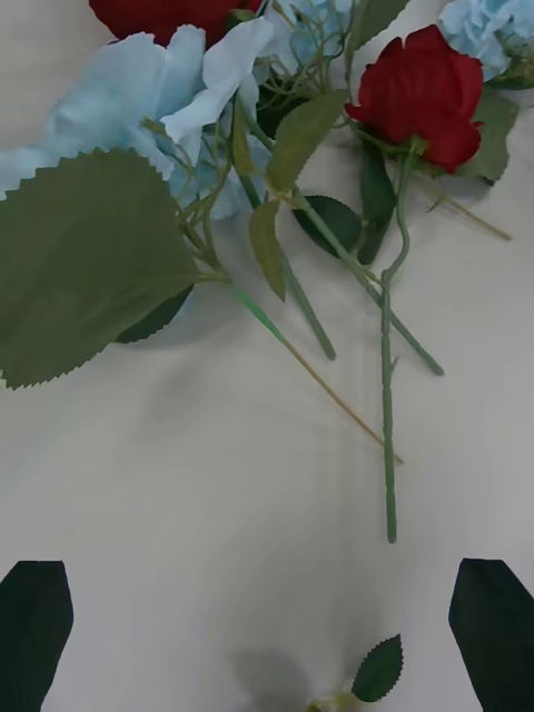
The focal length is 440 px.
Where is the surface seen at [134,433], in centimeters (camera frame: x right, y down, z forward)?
(-7.5, 4.5, 25.2)

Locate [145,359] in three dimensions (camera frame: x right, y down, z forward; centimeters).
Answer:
(-7.0, 0.2, 25.8)

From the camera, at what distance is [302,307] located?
28.9 cm

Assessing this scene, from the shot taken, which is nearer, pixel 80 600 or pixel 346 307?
pixel 80 600

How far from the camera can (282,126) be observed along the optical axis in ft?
0.700

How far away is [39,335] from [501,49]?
14.56 inches

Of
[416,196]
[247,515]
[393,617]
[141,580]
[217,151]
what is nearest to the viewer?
[217,151]

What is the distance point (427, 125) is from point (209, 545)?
288 millimetres

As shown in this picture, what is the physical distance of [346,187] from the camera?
313mm

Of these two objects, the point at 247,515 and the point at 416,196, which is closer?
the point at 247,515

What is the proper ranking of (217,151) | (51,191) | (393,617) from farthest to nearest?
(393,617)
(217,151)
(51,191)

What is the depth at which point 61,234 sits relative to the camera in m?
0.128

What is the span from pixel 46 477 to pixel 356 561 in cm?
20.2

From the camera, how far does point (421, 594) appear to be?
305 mm

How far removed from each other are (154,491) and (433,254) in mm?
262

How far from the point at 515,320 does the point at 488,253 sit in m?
0.060

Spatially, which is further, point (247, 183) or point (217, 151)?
point (247, 183)

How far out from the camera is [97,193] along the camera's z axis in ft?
0.445

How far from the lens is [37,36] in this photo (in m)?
0.253

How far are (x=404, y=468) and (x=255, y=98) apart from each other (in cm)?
25.5

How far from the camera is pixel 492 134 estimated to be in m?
0.354

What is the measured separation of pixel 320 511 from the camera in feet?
0.937

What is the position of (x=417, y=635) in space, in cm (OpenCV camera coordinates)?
(10.7, 19.6, 30.2)
